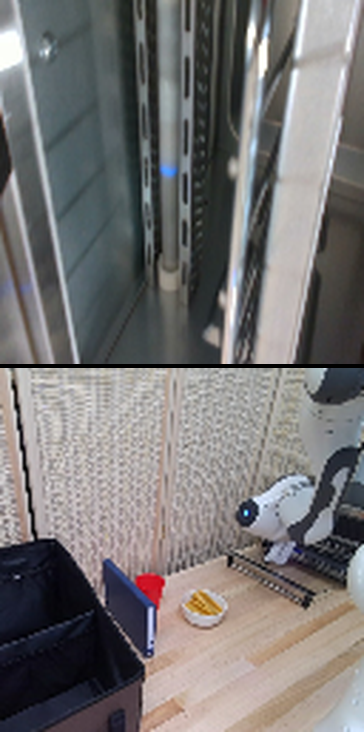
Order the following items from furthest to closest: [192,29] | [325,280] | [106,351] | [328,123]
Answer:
1. [325,280]
2. [106,351]
3. [192,29]
4. [328,123]

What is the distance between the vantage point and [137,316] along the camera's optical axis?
217 millimetres

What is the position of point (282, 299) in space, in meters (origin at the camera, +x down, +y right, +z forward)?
(0.026, 0.030, 0.104)

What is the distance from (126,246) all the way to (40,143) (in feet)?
0.303

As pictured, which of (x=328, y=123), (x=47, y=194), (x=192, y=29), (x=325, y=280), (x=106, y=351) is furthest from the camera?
(x=325, y=280)

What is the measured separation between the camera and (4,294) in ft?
0.414

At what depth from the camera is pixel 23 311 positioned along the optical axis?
133mm

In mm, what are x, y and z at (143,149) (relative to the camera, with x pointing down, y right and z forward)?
(-13, -21, 192)

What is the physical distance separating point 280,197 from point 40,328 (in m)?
0.101

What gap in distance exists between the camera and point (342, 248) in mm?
262

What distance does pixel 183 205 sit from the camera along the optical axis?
19.4 cm

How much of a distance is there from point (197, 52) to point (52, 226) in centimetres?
8.8

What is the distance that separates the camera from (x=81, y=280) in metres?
0.163

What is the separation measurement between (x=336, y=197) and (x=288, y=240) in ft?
0.735

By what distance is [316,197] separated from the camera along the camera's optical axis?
87 millimetres

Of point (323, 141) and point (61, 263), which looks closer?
point (323, 141)

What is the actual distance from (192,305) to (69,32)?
0.145 m

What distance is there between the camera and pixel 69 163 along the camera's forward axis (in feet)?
0.467

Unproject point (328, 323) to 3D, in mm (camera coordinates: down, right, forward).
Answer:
(66, 91, 221)

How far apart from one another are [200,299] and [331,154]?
0.521ft

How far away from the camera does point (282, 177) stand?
0.292 ft

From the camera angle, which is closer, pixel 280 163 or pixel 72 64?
pixel 280 163
